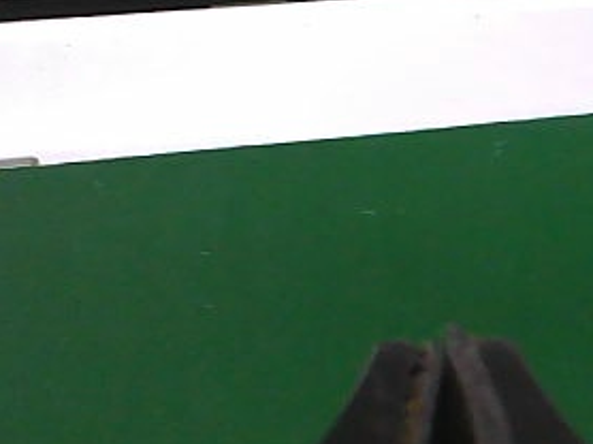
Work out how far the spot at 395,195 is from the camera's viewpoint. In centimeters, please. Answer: It's about 40.0 centimeters away.
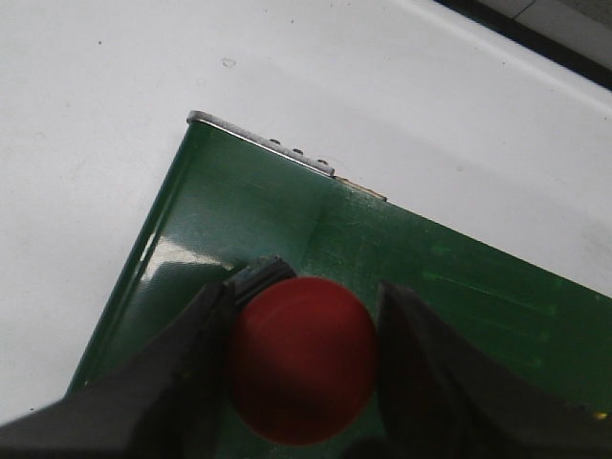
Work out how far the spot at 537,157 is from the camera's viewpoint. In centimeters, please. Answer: It's about 35.8 centimeters away.
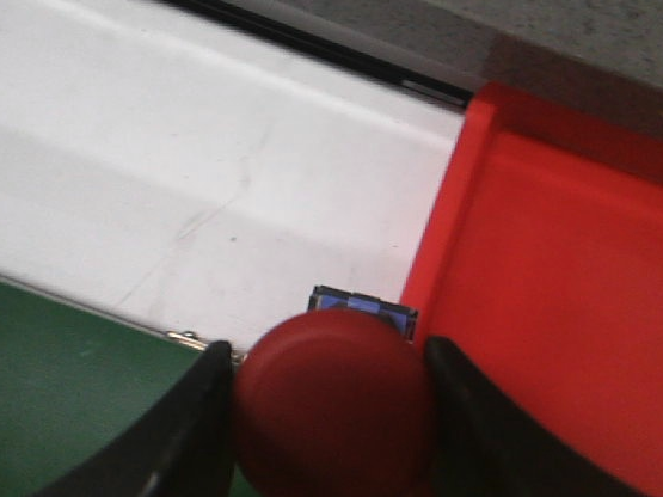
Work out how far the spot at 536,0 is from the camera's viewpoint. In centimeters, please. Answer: It's about 25.7 centimeters away.
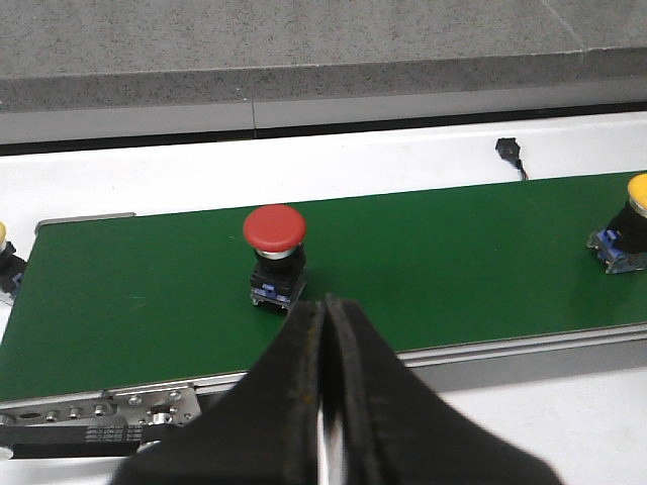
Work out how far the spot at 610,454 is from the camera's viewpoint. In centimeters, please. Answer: It's about 35.3 centimeters away.
